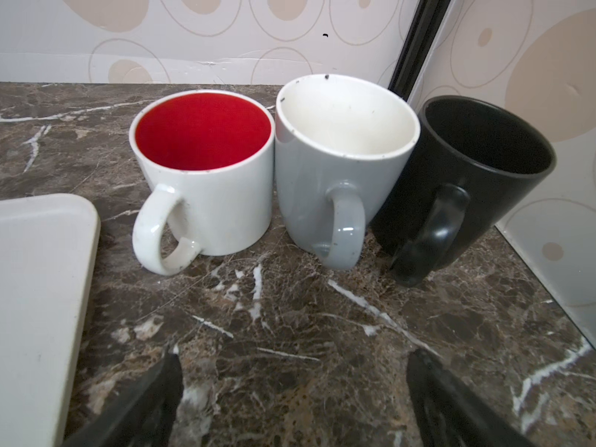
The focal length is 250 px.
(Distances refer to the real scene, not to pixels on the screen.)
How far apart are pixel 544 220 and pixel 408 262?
0.768ft

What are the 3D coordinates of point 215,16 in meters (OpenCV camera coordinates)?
(-0.111, -0.260, 0.331)

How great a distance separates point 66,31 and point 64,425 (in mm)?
412

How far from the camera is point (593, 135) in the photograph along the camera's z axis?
224 millimetres

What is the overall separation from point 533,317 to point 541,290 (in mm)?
30

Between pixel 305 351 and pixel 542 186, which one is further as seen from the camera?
pixel 542 186

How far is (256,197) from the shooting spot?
158mm

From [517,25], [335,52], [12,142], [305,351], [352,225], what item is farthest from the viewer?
[335,52]

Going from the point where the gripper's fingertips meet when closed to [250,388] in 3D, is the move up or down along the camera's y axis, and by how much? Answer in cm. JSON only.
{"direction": "down", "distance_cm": 3.9}

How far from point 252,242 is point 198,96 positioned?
10.4cm

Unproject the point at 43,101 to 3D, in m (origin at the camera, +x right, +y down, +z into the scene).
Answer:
(-0.293, -0.132, 0.285)

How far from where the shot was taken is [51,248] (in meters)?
0.177

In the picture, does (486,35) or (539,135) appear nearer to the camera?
(539,135)

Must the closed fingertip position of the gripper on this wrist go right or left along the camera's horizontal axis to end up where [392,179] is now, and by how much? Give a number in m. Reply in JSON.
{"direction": "right", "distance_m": 0.053}

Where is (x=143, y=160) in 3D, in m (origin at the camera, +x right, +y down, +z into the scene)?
(-0.079, -0.030, 0.128)

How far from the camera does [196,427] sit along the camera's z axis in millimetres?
132

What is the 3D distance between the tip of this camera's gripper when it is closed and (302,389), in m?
0.067

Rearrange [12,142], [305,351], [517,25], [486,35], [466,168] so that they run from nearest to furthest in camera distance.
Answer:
[466,168] < [305,351] < [12,142] < [517,25] < [486,35]

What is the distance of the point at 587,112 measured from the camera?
22.6 cm

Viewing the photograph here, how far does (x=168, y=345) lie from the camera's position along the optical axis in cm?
15.3

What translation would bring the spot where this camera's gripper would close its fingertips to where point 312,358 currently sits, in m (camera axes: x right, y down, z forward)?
(0.011, 0.030, 0.063)

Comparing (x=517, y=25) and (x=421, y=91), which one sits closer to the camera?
(x=517, y=25)

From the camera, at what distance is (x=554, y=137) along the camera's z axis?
0.251 m

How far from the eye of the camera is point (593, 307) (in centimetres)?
23.5

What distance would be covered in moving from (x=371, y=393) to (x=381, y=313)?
4.9cm

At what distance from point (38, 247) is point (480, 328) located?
0.320 metres

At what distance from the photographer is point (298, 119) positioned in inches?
6.42
